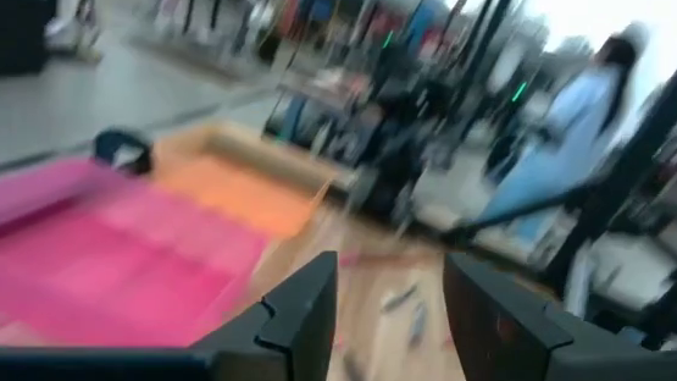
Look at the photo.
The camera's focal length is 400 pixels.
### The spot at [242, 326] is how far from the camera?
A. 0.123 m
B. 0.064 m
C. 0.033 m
B. 0.064 m

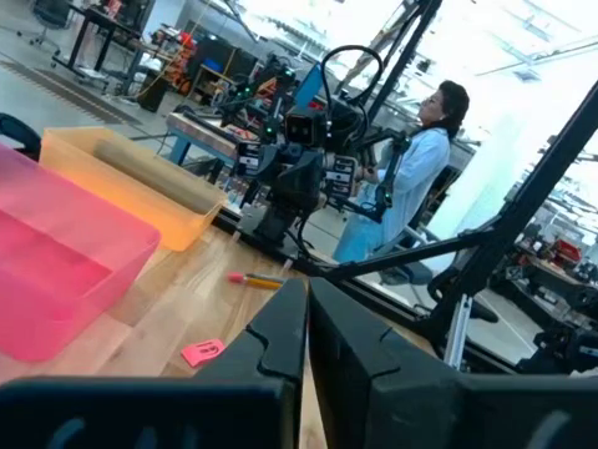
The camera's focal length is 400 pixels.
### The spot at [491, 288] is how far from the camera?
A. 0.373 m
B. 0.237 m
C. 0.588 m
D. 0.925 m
D. 0.925 m

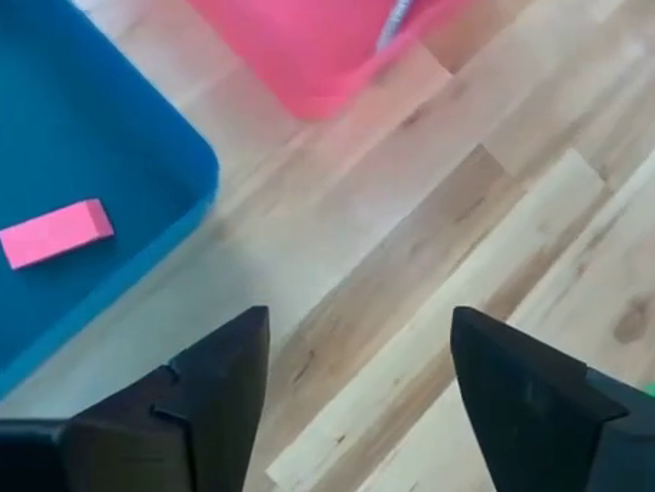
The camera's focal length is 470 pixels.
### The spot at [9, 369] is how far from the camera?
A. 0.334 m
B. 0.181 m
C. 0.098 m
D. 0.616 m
B. 0.181 m

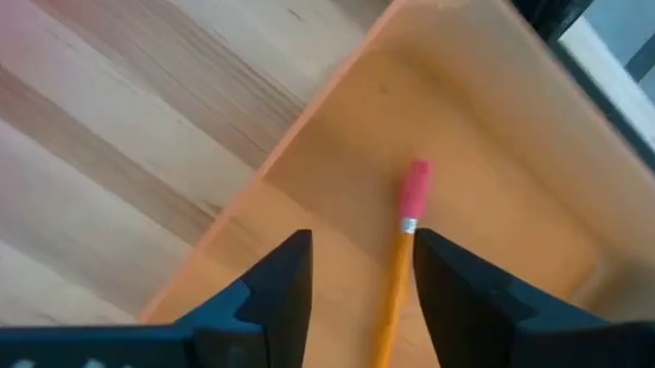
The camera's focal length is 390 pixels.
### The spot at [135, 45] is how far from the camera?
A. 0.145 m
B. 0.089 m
A. 0.145 m

